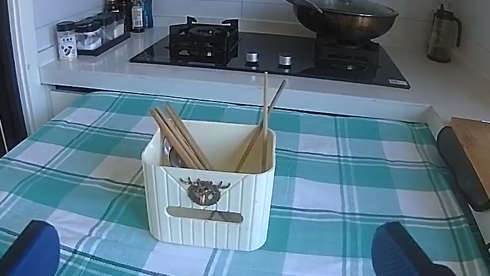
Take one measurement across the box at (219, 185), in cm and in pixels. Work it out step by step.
Actual span ≈ 15.3 cm
Endpoints: (144, 180), (272, 189)
Apparent span = √((272 − 144)² + (189 − 180)²) = 128 px
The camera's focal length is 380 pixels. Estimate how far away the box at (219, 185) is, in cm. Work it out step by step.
Depth = focal length × actual span ÷ apparent span = 380 × 15.3 ÷ 128 = 45.4 cm
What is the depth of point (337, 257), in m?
0.457
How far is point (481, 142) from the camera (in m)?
0.566
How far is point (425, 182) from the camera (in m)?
0.599
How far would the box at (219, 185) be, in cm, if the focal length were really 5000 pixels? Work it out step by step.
Depth = focal length × actual span ÷ apparent span = 5000 × 15.3 ÷ 128 = 597.7 cm
